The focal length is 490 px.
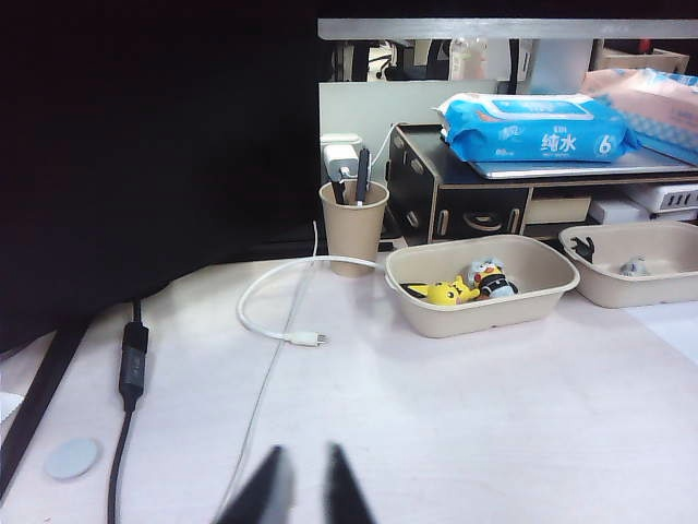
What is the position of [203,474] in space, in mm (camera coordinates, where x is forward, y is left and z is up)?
(338, 105, -143)

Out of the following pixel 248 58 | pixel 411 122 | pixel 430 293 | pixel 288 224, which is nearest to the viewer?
pixel 248 58

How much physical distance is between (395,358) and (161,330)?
221 mm

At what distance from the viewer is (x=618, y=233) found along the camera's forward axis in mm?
576

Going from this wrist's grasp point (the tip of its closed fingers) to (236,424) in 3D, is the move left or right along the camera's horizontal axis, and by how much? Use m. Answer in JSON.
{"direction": "left", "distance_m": 0.083}

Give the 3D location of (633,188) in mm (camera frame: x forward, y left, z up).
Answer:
(583, -322, 88)

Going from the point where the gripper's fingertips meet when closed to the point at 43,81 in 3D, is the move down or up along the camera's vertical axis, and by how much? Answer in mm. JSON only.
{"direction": "up", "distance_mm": 157}

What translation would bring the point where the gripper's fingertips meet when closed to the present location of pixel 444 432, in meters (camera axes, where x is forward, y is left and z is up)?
(0.279, -0.074, -0.090)

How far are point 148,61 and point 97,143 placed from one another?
0.072 metres

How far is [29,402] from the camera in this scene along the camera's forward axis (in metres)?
0.387

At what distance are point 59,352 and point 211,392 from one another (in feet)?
0.489

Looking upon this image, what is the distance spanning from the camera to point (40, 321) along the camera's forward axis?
39.6cm

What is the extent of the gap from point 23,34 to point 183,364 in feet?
0.876

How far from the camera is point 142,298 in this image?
0.510 meters

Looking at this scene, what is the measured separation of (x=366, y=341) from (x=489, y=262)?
0.535ft

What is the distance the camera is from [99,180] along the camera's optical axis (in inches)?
15.04

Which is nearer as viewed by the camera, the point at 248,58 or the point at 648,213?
the point at 248,58

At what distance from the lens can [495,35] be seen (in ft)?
1.664

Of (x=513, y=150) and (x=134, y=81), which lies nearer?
(x=134, y=81)

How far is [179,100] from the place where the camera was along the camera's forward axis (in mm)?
401

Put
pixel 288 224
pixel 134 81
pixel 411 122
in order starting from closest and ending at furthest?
pixel 134 81 < pixel 288 224 < pixel 411 122

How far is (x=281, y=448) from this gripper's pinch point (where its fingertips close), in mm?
283

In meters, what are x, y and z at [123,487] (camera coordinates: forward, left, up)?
(0.328, 0.155, -0.148)

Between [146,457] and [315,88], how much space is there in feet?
1.174

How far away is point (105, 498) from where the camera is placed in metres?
0.322

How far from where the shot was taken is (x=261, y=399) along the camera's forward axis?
15.64 inches

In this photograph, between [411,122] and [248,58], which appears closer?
[248,58]
